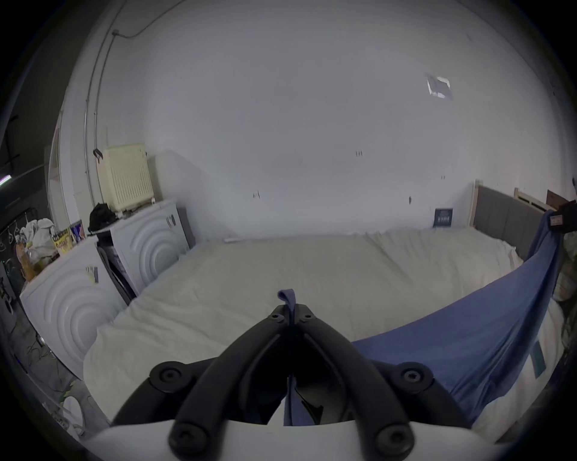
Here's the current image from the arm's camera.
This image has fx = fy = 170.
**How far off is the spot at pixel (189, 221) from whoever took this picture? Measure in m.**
1.247 m.

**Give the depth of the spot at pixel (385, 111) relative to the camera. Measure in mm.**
729 mm.

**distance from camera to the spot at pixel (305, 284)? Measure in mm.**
605 mm.

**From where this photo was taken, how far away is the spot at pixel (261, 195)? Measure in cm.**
106.6 cm.

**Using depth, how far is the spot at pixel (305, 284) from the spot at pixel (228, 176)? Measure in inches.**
33.5 in.

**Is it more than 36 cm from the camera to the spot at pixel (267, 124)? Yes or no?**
Yes.

